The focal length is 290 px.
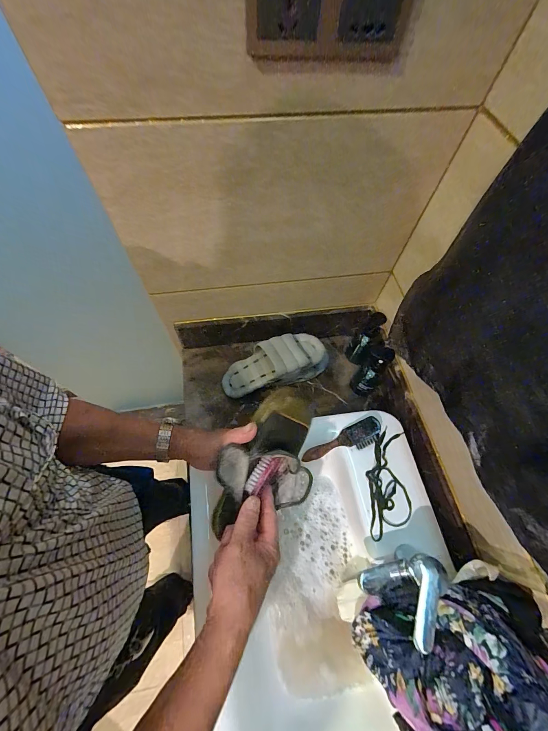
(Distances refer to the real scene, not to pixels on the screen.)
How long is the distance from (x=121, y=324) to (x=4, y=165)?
13.76 inches

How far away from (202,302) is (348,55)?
1.604 feet

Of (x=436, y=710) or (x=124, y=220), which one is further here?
(x=124, y=220)

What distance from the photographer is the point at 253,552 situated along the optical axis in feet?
1.139

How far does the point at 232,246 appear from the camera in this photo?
0.601 metres

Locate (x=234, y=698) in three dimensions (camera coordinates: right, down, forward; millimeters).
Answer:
(-67, 564, 491)

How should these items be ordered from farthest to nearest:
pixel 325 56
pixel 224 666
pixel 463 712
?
pixel 325 56, pixel 463 712, pixel 224 666

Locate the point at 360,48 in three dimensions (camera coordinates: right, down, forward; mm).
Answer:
(115, -423, 387)

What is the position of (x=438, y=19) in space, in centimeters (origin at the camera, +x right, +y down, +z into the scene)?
(21.3, -44.8, 37.5)

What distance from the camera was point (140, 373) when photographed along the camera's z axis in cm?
82.0

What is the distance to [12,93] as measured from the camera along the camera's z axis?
33.7 cm

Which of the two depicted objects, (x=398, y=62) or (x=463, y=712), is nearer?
(x=463, y=712)

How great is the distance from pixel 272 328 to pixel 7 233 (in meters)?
0.586

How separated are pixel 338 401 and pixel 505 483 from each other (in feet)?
1.403

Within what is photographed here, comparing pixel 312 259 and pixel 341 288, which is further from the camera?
pixel 341 288

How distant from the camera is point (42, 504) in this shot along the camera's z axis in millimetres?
258

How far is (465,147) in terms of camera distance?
489 mm

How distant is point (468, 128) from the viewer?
1.518 feet

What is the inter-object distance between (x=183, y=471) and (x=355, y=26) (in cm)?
152.4

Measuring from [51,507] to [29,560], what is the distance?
0.056 m

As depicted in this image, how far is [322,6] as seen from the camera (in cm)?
32.3

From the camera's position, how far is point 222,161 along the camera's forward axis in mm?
461

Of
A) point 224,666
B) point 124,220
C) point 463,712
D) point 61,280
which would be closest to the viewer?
point 224,666
